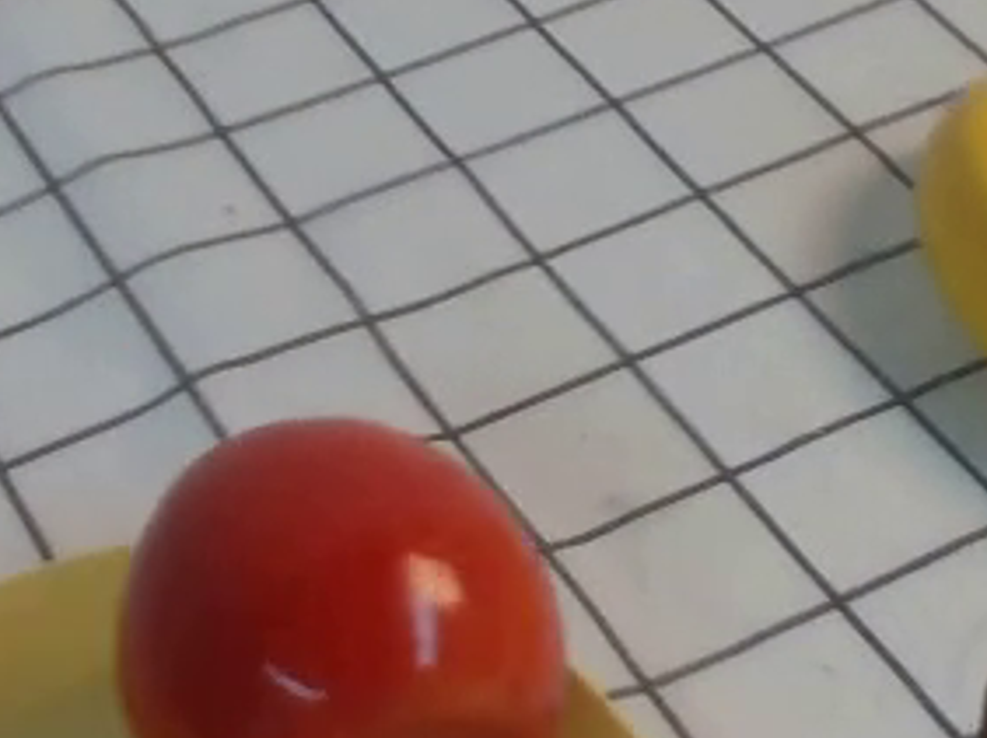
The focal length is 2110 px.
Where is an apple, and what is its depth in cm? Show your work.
Location: (341, 638)
Opposite edges: (120, 647), (561, 647)
Span in the image = 561 - 120 = 441 px
Actual span ≈ 7.4 cm
Distance from the camera = focal length * actual span / span in the image = 2110 * 7.4 / 441 = 35.4 cm
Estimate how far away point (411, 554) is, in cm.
34.2
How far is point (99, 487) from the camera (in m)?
0.446
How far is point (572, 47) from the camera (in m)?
0.529
